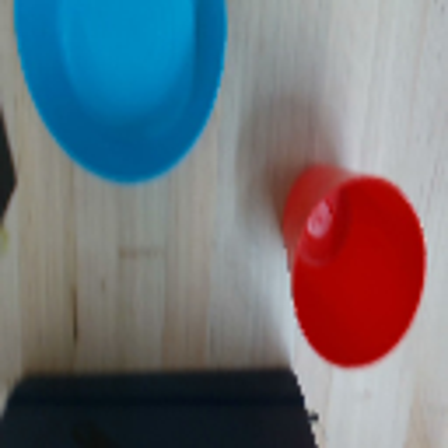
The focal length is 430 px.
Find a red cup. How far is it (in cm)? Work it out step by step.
Location: (358, 264)
Endpoints: (292, 271), (425, 271)
Size in pixels = 425 - 292 = 133 px
Physical size: about 7.8 cm
Depth = focal length * physical size / size in pixels = 430 * 7.8 / 133 = 25.2 cm
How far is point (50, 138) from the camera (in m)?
0.265
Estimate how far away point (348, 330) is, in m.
0.245
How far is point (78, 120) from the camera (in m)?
0.257
